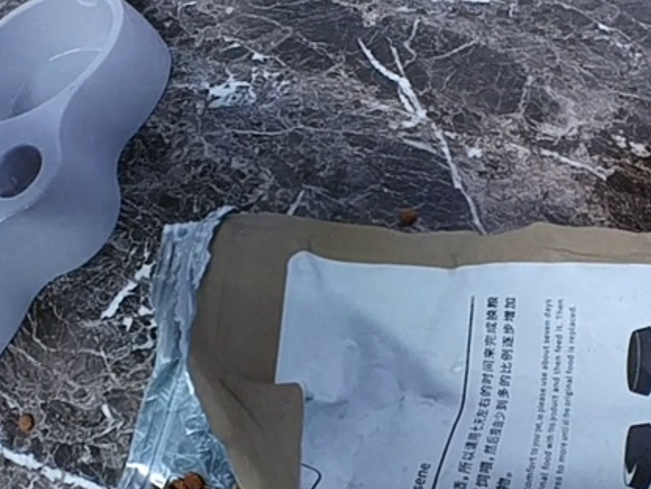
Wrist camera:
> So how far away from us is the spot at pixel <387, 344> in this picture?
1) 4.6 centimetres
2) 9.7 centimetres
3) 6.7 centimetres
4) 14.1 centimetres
4)
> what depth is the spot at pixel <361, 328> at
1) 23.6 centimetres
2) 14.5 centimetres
2)
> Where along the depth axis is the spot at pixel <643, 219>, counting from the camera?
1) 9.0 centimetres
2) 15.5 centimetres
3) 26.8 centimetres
3)
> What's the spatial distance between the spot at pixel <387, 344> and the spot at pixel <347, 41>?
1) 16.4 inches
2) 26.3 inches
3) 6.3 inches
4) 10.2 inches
4)
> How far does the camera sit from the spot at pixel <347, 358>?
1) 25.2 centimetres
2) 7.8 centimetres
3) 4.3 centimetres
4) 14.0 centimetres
4)
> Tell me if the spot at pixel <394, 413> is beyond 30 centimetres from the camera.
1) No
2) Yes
1)
